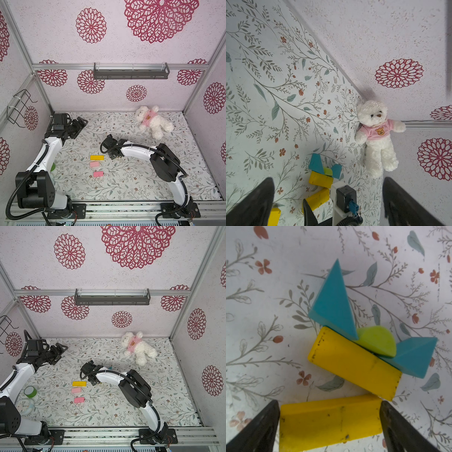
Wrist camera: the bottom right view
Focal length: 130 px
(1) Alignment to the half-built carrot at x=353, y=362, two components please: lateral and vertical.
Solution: right: 0.020 meters, then up: 0.020 meters
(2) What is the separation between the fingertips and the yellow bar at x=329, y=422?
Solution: around 0.016 meters
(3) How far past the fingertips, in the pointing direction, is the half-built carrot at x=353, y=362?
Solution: around 0.028 meters
